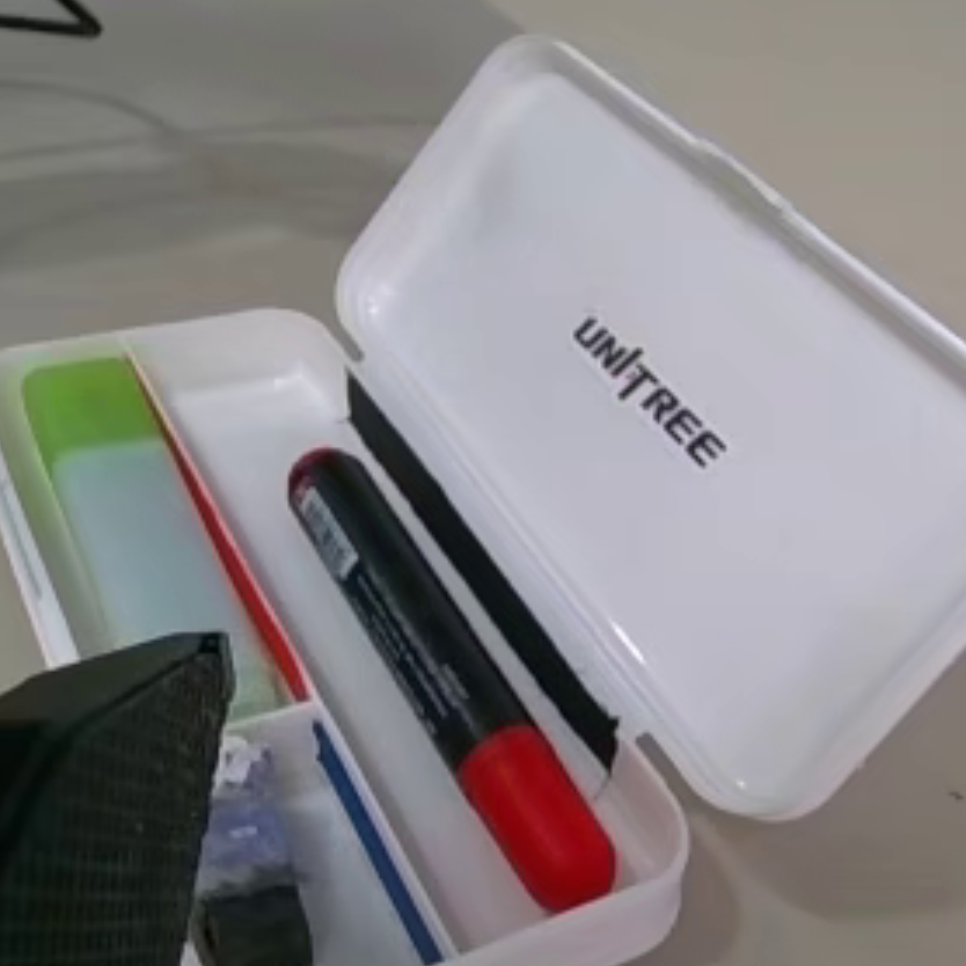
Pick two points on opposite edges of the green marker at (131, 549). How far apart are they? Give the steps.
Real span ≈ 2.7 cm
Edge pixels: (83, 572), (200, 517)
Span in the image = √((200 − 83)² + (572 − 517)²) = 129 px
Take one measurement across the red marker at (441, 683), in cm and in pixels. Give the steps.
Real span ≈ 1.8 cm
Edge pixels: (412, 703), (487, 653)
Span in the image = √((487 − 412)² + (703 − 653)²) = 90 px
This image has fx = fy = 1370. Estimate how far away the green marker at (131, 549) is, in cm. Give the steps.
Distance from the camera = focal length × real span ÷ span in the image = 1370 × 2.7 ÷ 129 = 28.7 cm
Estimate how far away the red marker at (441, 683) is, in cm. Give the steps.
Distance from the camera = focal length × real span ÷ span in the image = 1370 × 1.8 ÷ 90 = 27.4 cm
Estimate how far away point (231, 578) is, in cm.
28.9
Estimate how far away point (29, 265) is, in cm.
40.7
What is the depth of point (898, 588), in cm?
24.6
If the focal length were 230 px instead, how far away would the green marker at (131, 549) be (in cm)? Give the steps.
Distance from the camera = focal length × real span ÷ span in the image = 230 × 2.7 ÷ 129 = 4.8 cm
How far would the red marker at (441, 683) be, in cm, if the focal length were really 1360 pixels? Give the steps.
Distance from the camera = focal length × real span ÷ span in the image = 1360 × 1.8 ÷ 90 = 27.2 cm
